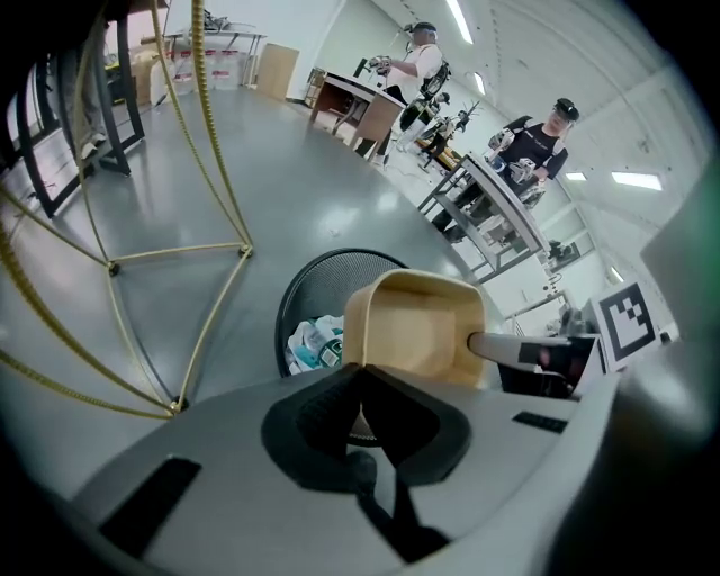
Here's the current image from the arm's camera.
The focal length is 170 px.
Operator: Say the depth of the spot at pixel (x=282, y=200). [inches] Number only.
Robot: 22
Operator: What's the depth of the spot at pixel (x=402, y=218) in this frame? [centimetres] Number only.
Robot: 86
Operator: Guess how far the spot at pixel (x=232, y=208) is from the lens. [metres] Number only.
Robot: 0.45
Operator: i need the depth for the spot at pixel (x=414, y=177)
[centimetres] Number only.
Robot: 238
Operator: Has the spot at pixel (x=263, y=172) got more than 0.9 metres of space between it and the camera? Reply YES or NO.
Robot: NO
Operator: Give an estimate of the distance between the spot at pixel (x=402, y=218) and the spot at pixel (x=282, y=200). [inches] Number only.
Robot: 23
